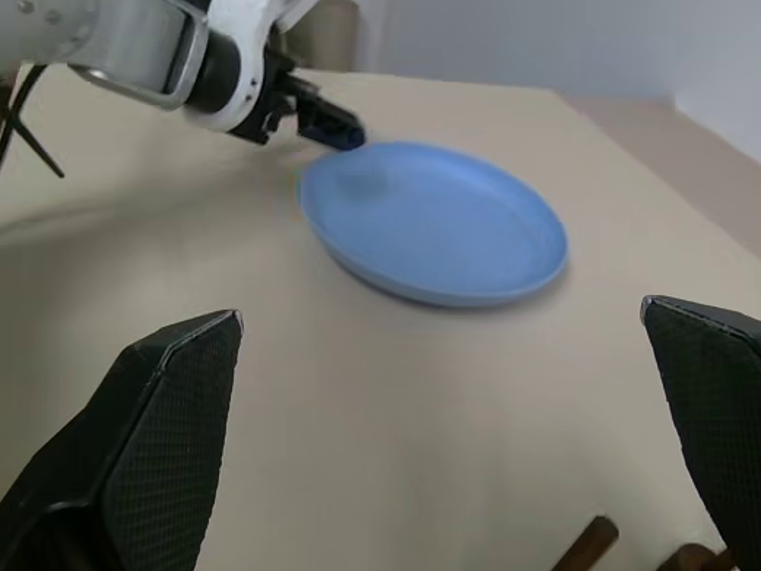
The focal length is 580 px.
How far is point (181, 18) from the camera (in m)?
0.311
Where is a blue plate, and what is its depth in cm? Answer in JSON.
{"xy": [428, 222], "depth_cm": 43.1}
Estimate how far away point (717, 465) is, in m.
0.079
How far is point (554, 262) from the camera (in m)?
0.405
